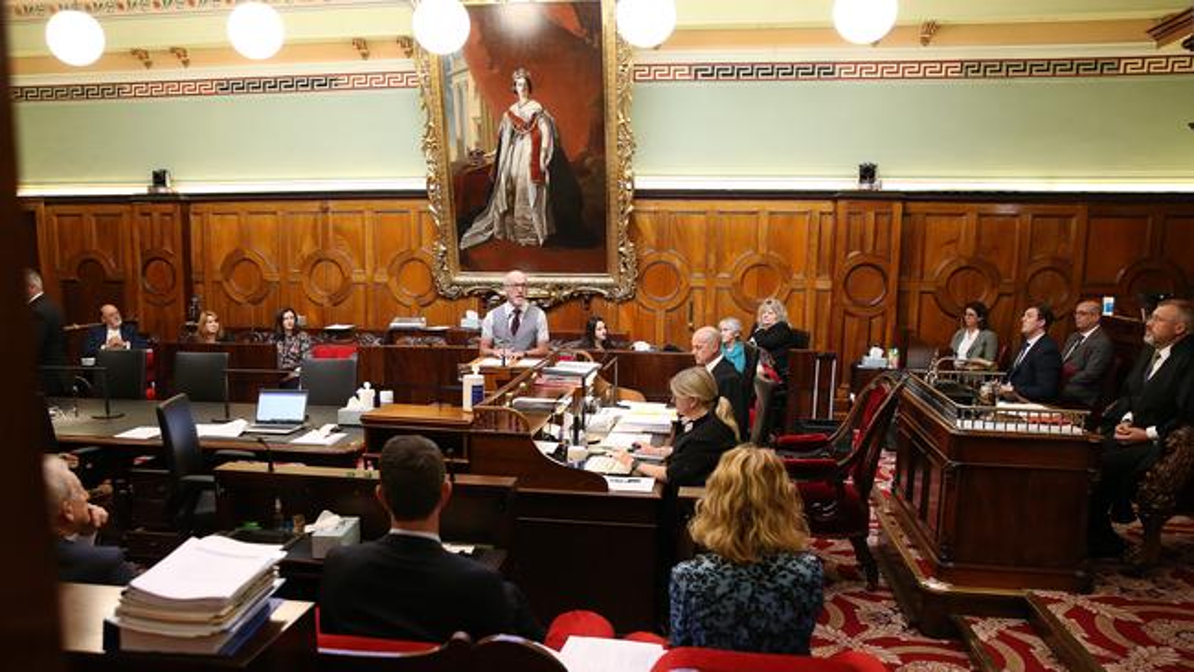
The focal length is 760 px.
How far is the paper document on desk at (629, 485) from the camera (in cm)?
375.2
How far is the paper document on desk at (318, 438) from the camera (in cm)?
471.1
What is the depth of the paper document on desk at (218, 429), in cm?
493.8
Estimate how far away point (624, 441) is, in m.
4.629
